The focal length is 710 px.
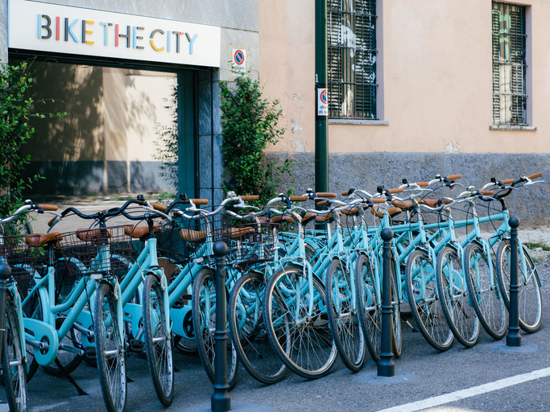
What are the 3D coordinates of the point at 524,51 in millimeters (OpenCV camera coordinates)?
(4398, -2717, 12534)

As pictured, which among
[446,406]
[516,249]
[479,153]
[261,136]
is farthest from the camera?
[479,153]

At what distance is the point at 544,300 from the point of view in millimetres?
7404

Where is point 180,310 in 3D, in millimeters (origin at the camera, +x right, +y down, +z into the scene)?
(-643, 711, 4851)

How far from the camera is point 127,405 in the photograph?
14.2 feet

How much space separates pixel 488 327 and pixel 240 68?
15.0 ft

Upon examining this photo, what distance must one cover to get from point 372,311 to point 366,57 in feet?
19.2

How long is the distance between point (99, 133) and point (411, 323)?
13.3ft

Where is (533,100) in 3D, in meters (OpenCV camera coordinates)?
(4.54, -1.84, 12.49)

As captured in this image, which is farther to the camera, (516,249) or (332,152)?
(332,152)

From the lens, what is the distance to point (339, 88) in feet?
33.3

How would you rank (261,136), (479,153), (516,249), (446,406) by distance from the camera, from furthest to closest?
1. (479,153)
2. (261,136)
3. (516,249)
4. (446,406)

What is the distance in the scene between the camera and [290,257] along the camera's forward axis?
4777 millimetres

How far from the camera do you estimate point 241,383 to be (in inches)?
186

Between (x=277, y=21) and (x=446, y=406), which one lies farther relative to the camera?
(x=277, y=21)

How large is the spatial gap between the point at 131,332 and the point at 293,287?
3.64 ft

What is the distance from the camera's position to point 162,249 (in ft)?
15.7

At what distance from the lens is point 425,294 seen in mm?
5559

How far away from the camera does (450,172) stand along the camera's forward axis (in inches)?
441

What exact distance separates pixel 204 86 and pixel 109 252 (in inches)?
187

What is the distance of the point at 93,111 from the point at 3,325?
4.81 metres

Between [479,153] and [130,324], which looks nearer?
[130,324]

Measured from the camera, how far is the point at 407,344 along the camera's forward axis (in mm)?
5755
